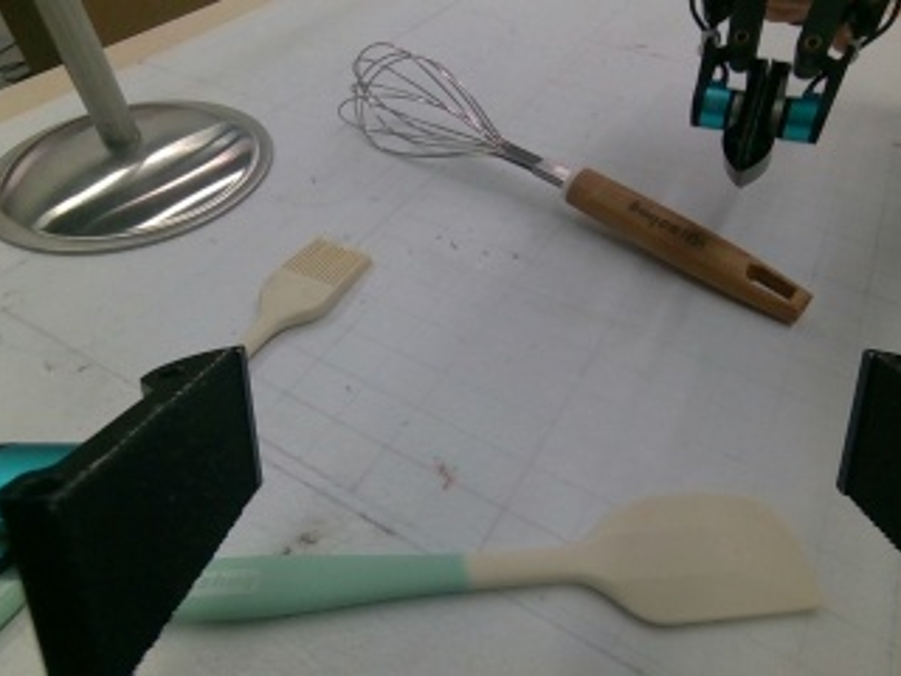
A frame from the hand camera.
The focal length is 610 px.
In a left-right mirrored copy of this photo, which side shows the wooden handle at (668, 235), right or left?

left

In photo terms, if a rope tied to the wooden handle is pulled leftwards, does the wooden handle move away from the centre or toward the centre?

toward the centre

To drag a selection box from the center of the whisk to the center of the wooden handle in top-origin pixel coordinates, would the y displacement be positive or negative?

positive

